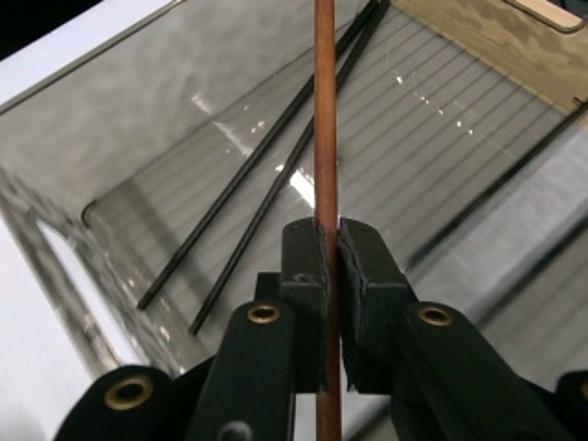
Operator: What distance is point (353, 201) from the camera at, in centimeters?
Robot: Looks like 21.3 centimeters.
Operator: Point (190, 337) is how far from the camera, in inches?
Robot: 7.5 inches from the camera.
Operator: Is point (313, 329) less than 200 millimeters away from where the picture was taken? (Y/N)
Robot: Y
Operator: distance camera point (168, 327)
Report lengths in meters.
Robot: Estimated at 0.194 meters.
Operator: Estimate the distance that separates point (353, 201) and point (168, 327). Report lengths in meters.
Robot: My estimate is 0.114 meters.
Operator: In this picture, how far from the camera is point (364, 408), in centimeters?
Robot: It's about 16.8 centimeters away.
